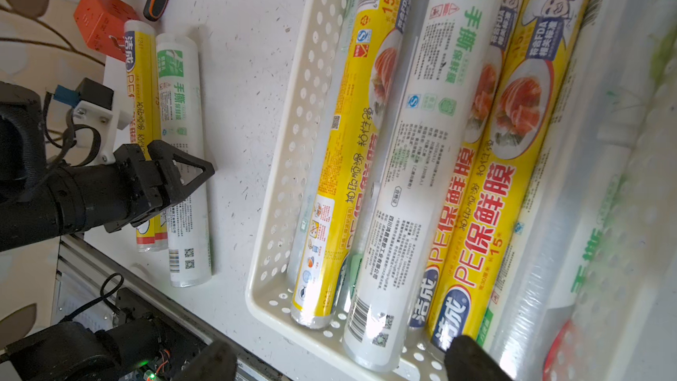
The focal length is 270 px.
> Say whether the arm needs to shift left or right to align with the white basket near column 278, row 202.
I'm going with left.
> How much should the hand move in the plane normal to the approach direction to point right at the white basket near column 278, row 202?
Move 5.1 centimeters to the left and 2.1 centimeters down.
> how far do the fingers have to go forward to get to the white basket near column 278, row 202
16.3 centimeters more.
